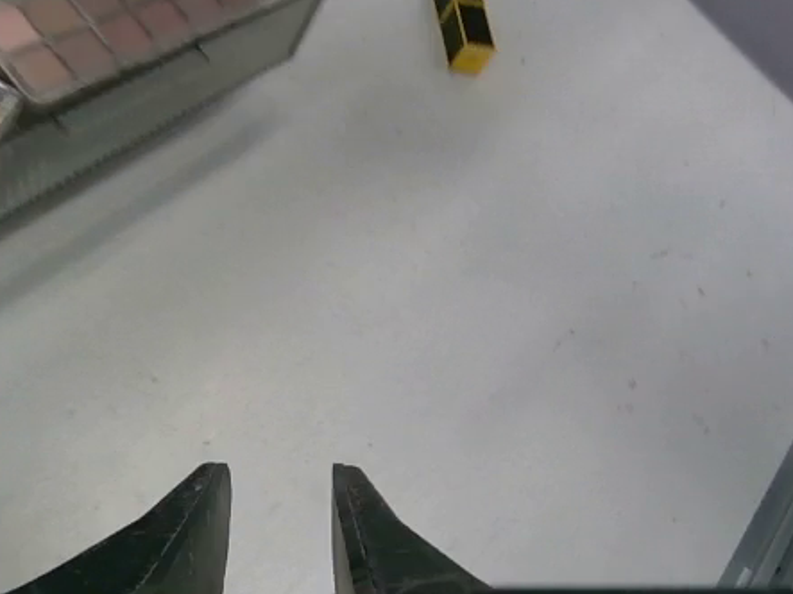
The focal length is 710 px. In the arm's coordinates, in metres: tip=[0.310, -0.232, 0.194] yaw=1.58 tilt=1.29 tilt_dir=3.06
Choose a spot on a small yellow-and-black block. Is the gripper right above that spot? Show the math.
Small yellow-and-black block: pixel (457, 0)
Going straight down, the gripper lands at: (172, 585)
Error right in the image ≈ 0.150 m
Error up in the image ≈ 0.369 m
Image right, in the arm's axes = (cos(yaw), sin(yaw)) = (cos(1.58), sin(1.58)) = (-0.009, 1.000)
Image up, in the arm's axes = (-sin(yaw), cos(yaw)) = (-1.000, -0.009)
Move = error right × image right + error up × image up = 0.150 × (-0.009, 1.000) + 0.369 × (-1.000, -0.009) = (-0.370, 0.147) m
New position = tip + move = (0.310, -0.232) + (-0.370, 0.147) = (-0.060, -0.085) m
Length of the move = √((-0.370)² + 0.147²) = 0.398 m
Lined up (within 0.02 m)? 0.398 ≥ 0.02, so no
